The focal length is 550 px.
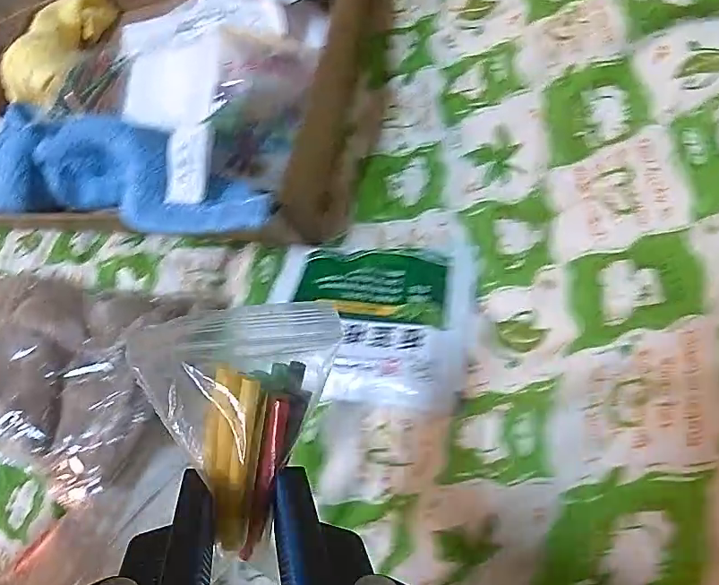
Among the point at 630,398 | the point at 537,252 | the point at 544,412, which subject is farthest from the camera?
the point at 537,252

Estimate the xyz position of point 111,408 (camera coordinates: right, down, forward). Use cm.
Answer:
(-10.1, 4.7, 20.8)

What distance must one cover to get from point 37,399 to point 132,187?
0.342 feet

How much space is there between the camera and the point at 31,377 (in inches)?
8.62

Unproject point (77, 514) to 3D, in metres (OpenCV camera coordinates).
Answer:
(-0.111, 0.089, 0.190)

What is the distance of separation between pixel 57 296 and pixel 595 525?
0.802 feet

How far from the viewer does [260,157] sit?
0.247 m

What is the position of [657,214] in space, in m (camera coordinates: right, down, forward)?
(0.092, -0.025, 0.151)

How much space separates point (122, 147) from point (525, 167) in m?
0.171

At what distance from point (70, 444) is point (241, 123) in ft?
0.526

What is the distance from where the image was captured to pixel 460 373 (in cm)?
19.1

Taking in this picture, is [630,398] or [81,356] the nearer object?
[630,398]

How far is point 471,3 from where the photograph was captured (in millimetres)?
232

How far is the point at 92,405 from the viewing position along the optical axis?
21.1 cm

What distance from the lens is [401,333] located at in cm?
20.1

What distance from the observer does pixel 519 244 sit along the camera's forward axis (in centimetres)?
19.7

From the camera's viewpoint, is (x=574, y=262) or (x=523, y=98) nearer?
(x=574, y=262)

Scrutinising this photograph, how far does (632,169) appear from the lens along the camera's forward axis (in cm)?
16.4

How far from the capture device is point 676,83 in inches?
6.12

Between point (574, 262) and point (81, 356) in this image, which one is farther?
point (81, 356)

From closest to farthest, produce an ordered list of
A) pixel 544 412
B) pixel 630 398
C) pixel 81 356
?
pixel 630 398
pixel 544 412
pixel 81 356

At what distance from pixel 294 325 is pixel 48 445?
0.478 feet

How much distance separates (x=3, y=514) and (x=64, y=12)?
1.150ft
